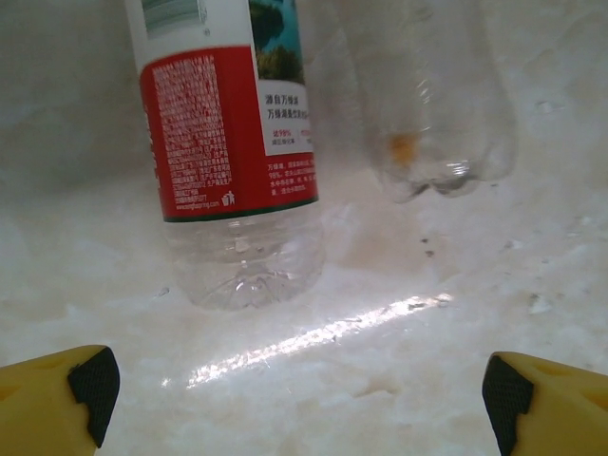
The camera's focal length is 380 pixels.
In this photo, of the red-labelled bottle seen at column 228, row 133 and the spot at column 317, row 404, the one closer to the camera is the red-labelled bottle seen at column 228, row 133.
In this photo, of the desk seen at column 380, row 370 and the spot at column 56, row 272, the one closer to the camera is the spot at column 56, row 272.
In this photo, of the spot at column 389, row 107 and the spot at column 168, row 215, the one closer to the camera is the spot at column 168, row 215.
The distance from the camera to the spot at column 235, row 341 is 19.5cm.
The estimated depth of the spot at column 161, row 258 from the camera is 18.3cm.
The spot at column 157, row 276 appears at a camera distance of 18.4cm.
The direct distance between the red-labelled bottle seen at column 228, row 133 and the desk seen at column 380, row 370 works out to 16.0cm.
